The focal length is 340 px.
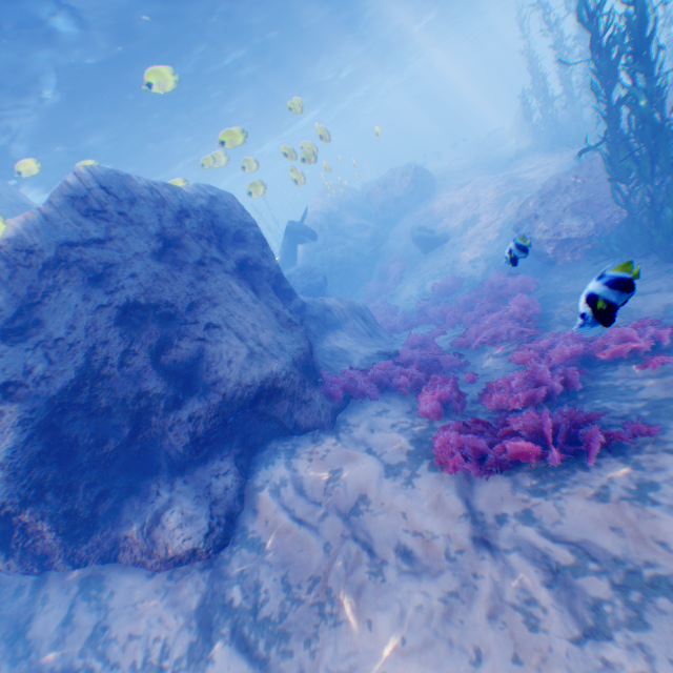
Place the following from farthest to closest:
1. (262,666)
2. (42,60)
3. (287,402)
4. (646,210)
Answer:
(42,60) → (646,210) → (287,402) → (262,666)

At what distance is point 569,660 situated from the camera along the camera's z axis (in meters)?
2.88

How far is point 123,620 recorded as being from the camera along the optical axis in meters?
5.30

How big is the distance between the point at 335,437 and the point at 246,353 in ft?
8.35

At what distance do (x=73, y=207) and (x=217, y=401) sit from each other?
14.5ft

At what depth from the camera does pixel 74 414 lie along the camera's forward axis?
5676 mm

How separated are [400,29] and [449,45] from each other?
2192 centimetres

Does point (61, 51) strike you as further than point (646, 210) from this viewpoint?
Yes

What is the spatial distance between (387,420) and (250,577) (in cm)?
359

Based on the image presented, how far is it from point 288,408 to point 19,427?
4355mm

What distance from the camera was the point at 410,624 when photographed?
3676mm

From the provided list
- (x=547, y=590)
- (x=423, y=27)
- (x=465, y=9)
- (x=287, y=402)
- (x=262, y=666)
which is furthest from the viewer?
(x=465, y=9)

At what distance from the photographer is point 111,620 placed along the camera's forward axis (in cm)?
534

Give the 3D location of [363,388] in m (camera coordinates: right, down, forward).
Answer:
(0.64, 1.24, 7.99)

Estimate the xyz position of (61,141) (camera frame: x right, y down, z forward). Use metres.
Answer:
(-13.29, -9.43, 16.27)

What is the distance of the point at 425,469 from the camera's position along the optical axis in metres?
5.36

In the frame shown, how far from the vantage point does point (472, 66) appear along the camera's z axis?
250 feet

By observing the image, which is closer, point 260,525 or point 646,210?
point 260,525

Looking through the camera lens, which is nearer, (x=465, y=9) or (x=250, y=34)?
(x=250, y=34)

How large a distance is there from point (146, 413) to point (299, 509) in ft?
10.7

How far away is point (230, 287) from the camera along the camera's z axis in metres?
7.56

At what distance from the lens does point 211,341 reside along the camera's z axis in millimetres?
6973

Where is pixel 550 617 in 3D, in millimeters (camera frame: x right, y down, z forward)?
(2012, 2645, 3164)
